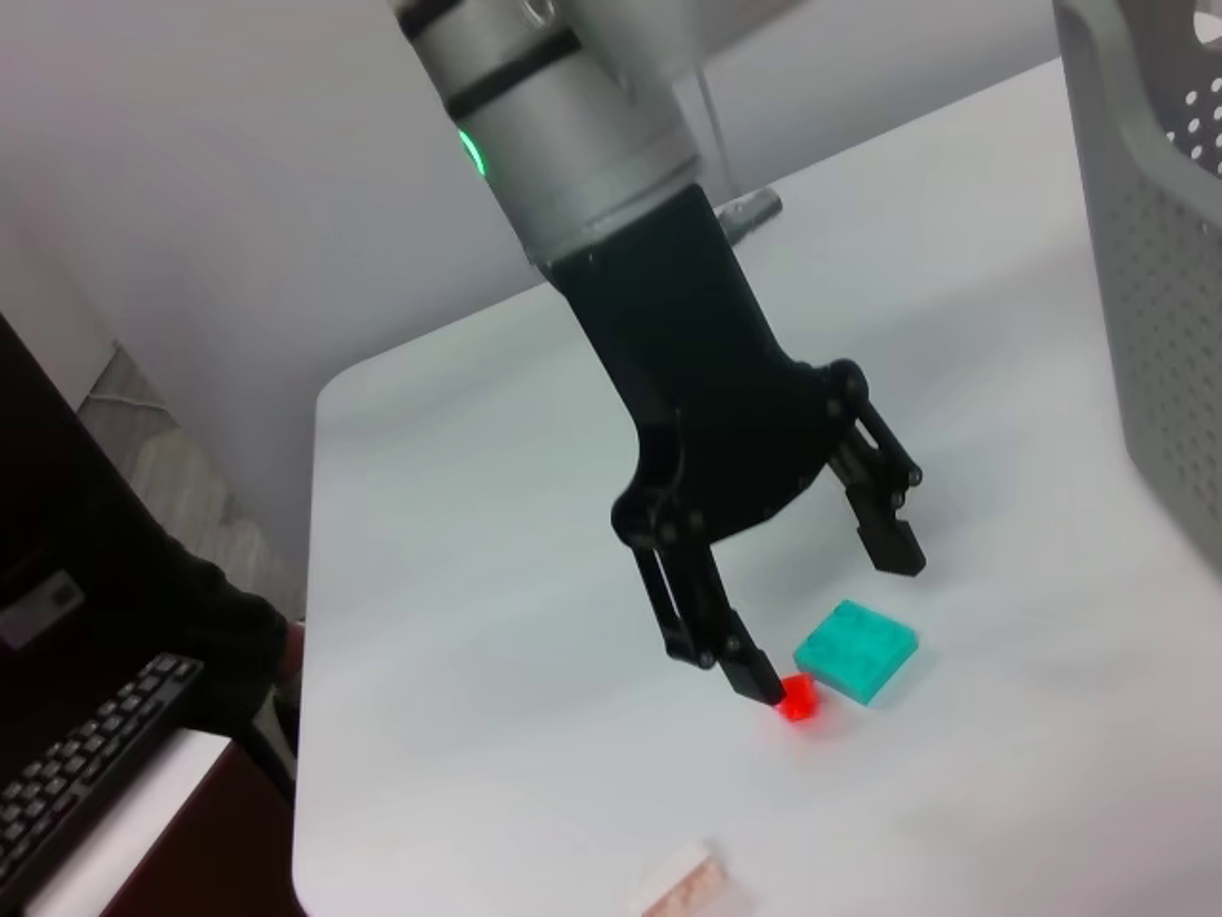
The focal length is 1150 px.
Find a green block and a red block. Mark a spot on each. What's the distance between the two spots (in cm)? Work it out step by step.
Green block: pixel (860, 648), depth ≈ 40.9 cm
Red block: pixel (799, 705), depth ≈ 40.2 cm
Gap across the image ≈ 2.9 cm
Depth gap = 40.9 - 40.2 = 0.7 cm
Distance = sqrt(gap across the image^2 + depth gap^2) = sqrt(2.9^2 + 0.7^2) = 3.0 cm
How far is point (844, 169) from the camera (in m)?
0.700
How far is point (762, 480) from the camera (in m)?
0.346
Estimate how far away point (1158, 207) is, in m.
0.316
